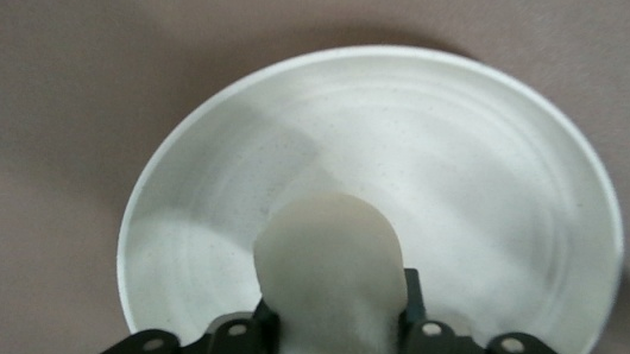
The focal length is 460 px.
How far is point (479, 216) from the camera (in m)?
0.19
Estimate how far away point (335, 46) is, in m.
0.17
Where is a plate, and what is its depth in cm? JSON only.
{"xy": [493, 191], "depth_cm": 18.7}
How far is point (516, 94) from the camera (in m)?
0.16
